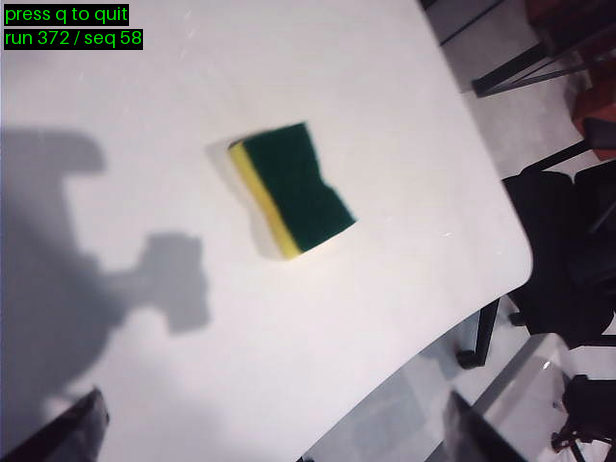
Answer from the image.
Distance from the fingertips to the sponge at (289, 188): 0.279 meters.
